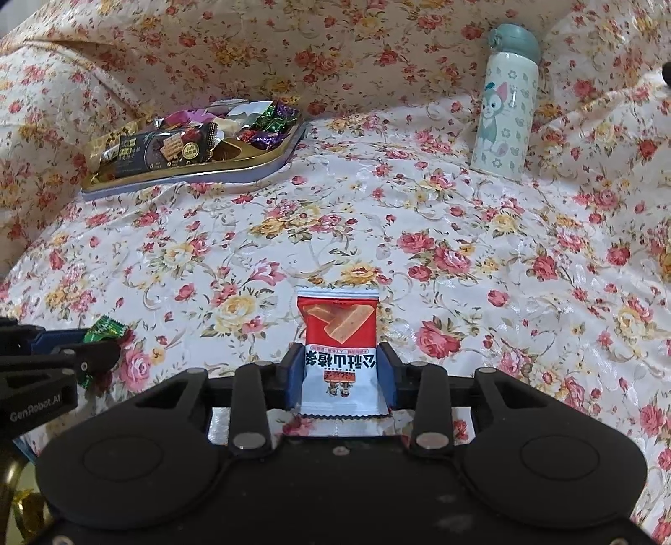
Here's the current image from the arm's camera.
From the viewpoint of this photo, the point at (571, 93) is 256 millimeters away.
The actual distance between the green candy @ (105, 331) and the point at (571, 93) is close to 516 millimeters.
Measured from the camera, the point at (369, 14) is 272 millimeters away.
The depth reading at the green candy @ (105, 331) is 163 millimeters.
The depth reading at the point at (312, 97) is 401 millimeters.
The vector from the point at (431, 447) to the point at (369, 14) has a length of 404 millimeters.
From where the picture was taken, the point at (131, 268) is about 227 millimeters away.
